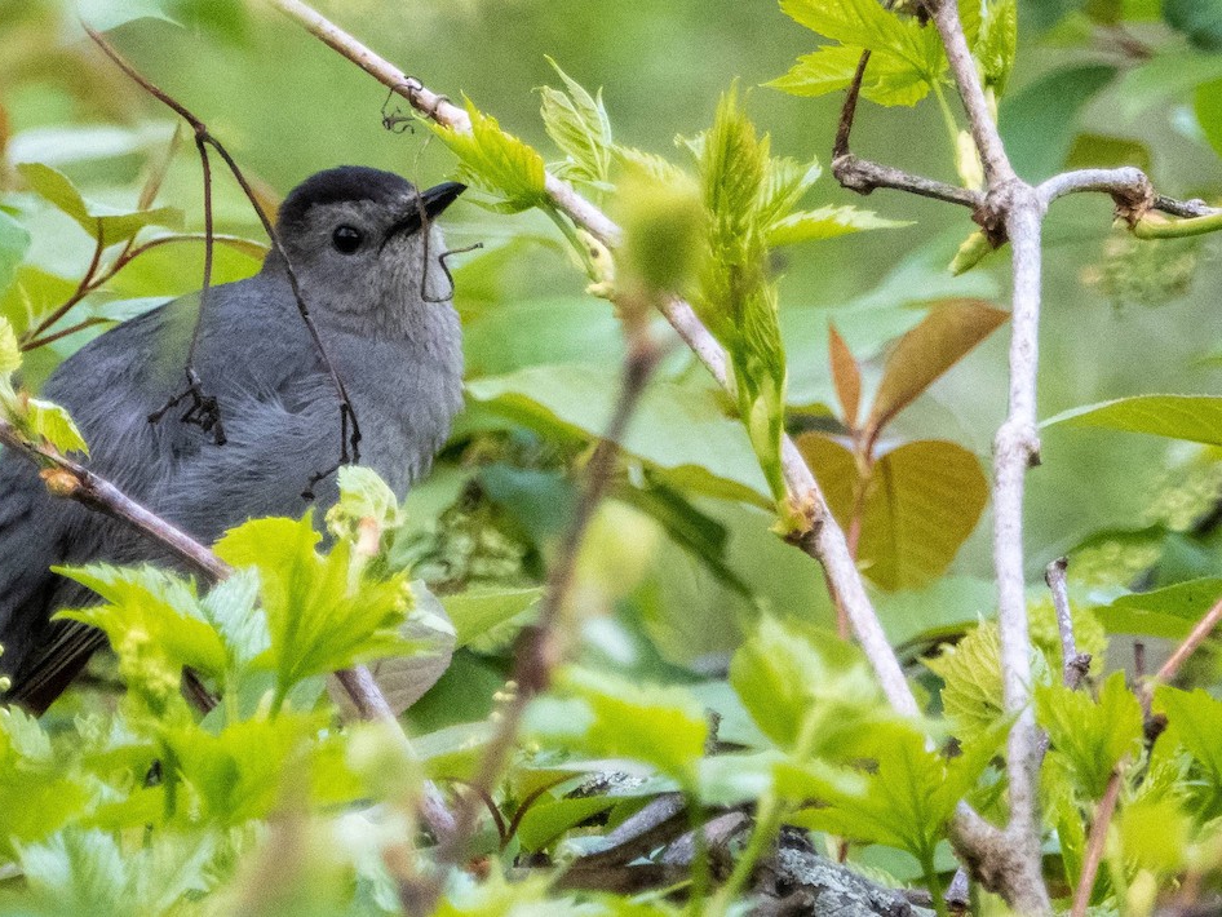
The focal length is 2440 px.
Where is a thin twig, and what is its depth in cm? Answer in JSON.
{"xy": [557, 592], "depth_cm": 43.2}
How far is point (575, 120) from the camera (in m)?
0.663
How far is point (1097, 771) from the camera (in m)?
0.533
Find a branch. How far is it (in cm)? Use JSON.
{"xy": [58, 484], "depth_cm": 59.3}
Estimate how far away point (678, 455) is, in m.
0.870
